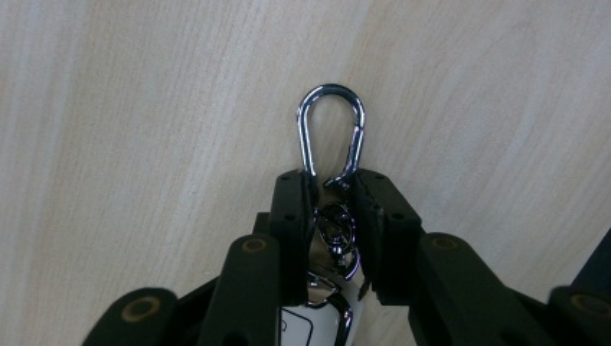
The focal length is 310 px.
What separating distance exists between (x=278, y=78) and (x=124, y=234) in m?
0.081

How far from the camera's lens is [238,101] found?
4.07 inches

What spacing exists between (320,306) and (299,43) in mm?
77

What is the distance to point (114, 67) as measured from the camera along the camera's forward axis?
0.101m

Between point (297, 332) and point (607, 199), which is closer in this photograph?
point (297, 332)

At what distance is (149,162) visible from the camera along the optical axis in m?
0.109

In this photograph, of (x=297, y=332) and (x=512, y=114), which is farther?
(x=512, y=114)

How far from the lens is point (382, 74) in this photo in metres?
0.101

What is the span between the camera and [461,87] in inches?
3.99

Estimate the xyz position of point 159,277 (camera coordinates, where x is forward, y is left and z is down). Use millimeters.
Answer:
(121, 57, 40)

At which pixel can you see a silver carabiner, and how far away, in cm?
(332, 133), 10.4 cm

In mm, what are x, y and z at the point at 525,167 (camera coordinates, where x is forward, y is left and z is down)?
(108, -76, -2)

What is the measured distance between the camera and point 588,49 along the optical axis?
0.098 metres

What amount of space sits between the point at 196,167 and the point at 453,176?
3.53 inches

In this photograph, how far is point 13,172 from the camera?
111mm

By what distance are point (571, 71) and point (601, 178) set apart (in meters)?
0.040

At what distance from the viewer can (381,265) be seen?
7.1cm
